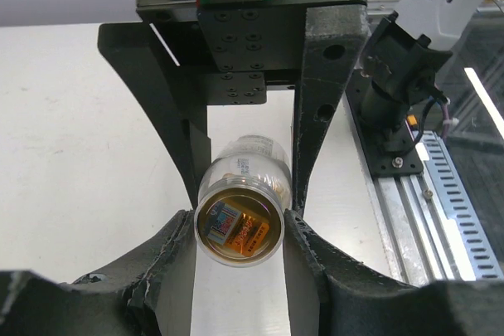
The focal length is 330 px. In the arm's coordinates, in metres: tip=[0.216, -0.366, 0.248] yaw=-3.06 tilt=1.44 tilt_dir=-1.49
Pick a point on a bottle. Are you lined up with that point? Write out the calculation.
Bottle: at (245, 185)
Going straight down, the gripper lands at: (241, 219)
Offset right in the image: about 0.003 m
Offset up in the image: about 0.008 m
Image right, in the arm's axes = (cos(yaw), sin(yaw)) = (cos(-3.06), sin(-3.06)) = (-0.997, -0.082)
Image up, in the arm's axes = (-sin(yaw), cos(yaw)) = (0.082, -0.997)
Move = offset right * image right + offset up * image up = 0.003 * (-0.997, -0.082) + 0.008 * (0.082, -0.997) = (-0.002, -0.008) m
Target = tip + move = (0.216, -0.366) + (-0.002, -0.008) = (0.214, -0.374) m
Length of the move = sqrt((-0.002)^2 + (-0.008)^2) = 0.008 m
Lined up (within 0.02 m)? 0.008 < 0.02, so yes
